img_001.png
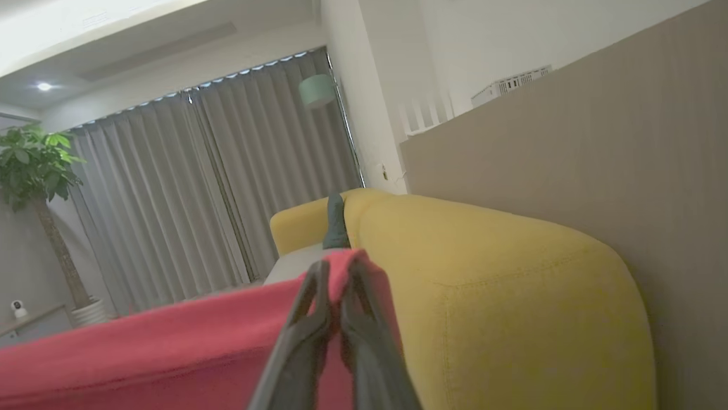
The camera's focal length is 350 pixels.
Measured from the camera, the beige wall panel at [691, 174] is 0.41 metres away.
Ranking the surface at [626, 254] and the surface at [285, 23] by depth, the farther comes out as the surface at [285, 23].
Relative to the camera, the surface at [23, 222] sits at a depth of 2.72 metres.
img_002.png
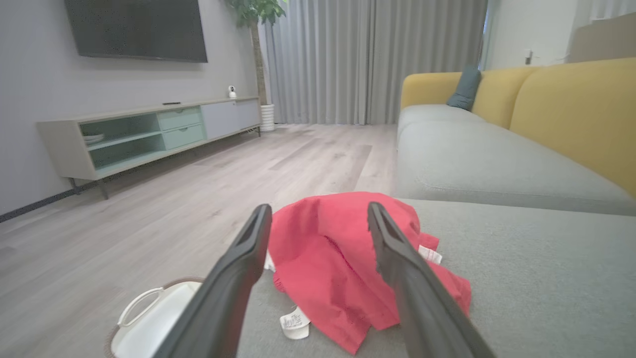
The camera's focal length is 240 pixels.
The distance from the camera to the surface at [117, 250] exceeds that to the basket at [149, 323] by 0.46 metres.
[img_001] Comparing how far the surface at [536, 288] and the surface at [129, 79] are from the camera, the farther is the surface at [129, 79].
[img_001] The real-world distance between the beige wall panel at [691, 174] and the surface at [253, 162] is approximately 3.59 metres.
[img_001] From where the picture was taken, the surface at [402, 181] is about 1.89 metres away.
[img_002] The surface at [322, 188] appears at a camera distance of 1.54 metres.
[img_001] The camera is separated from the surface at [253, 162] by 3.63 metres.
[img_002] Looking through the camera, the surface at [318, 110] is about 3.94 metres away.
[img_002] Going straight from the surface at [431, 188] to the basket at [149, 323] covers 0.80 metres.
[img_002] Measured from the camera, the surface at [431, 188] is 0.67 metres away.
